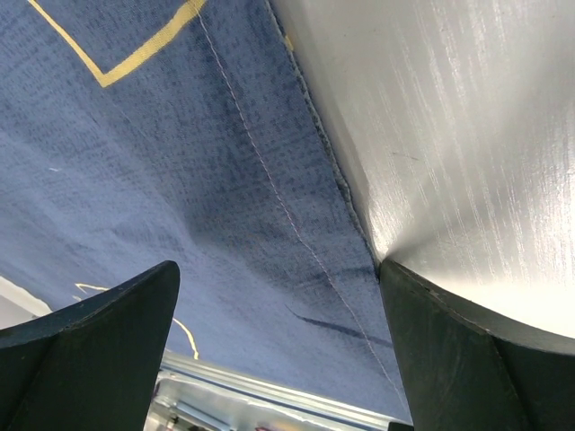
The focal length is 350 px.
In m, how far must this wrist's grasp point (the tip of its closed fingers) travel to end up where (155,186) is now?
0.063

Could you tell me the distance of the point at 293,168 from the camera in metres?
0.113

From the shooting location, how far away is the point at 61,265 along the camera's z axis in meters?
0.324

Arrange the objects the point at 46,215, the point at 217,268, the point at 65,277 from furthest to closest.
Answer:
the point at 65,277 > the point at 46,215 > the point at 217,268

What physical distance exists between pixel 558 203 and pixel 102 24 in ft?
0.449

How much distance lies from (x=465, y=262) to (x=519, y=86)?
68 millimetres

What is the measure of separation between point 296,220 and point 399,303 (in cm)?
4.8

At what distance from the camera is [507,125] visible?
0.084m

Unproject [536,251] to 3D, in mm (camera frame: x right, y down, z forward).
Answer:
(79, 11, 110)

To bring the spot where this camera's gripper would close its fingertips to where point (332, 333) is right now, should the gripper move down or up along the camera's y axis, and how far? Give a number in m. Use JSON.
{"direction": "down", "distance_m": 0.047}

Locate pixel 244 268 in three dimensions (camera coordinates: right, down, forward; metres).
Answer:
(-0.021, 0.025, 0.177)

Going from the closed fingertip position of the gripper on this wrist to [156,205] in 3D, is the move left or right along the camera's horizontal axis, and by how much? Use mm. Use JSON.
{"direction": "left", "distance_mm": 58}

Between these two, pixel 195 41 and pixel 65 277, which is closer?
pixel 195 41

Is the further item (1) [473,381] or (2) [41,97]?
(2) [41,97]

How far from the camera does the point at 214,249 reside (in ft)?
0.562

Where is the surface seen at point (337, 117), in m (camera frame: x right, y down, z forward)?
(0.014, -0.028, 0.099)

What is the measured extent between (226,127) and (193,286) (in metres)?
0.147

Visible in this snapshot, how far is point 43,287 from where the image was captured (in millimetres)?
442

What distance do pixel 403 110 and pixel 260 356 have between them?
271mm

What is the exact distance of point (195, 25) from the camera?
0.089m

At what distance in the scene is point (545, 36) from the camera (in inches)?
2.68

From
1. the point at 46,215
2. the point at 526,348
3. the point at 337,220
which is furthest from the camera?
the point at 46,215

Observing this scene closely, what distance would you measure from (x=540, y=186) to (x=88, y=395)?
4.89 inches

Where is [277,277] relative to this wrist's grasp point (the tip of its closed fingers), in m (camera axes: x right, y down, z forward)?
(-0.001, 0.009, 0.022)

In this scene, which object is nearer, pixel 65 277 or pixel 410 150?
pixel 410 150

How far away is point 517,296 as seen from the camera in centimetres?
13.0

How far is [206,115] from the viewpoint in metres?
0.110
